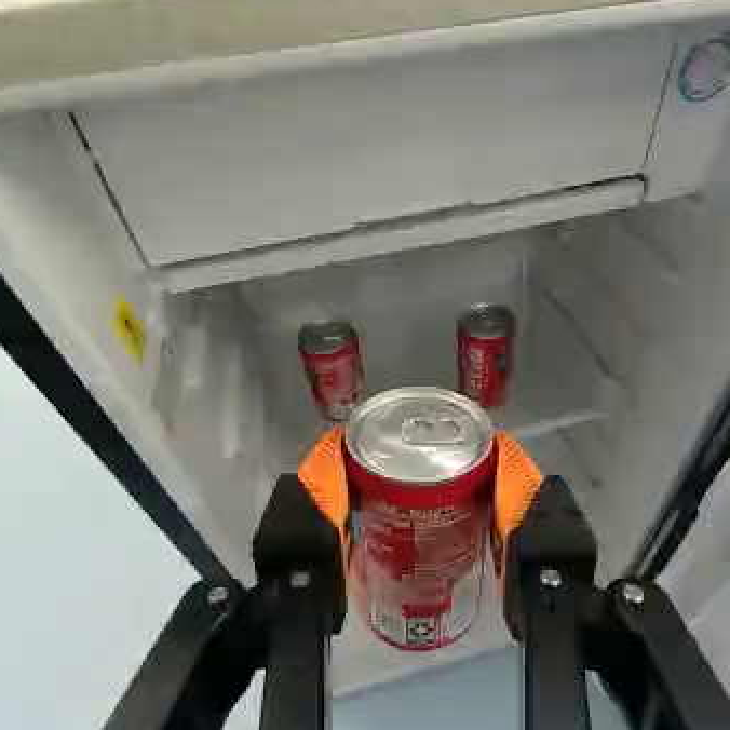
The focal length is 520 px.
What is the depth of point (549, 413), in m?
0.592
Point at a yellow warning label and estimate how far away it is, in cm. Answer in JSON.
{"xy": [130, 331], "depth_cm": 29.1}
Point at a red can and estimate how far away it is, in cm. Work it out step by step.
Position in the image: (484, 333)
Edge pixels: (458, 356), (512, 356)
Size in the image = 512 - 458 = 54 px
Actual size ≈ 5.2 cm
Depth = focal length * actual size / size in the image = 520 * 5.2 / 54 = 50.1 cm
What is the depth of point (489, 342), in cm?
48.5
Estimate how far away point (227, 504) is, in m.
0.404
